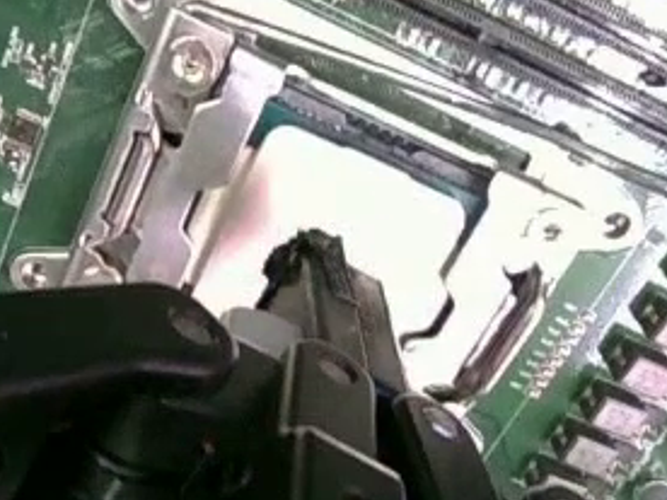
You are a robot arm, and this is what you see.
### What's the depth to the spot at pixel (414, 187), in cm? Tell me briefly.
The spot at pixel (414, 187) sits about 17.2 cm away.

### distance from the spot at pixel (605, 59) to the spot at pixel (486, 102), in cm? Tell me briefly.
Estimated: 2.0 cm.

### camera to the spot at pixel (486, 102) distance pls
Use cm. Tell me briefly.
About 17.2 cm.

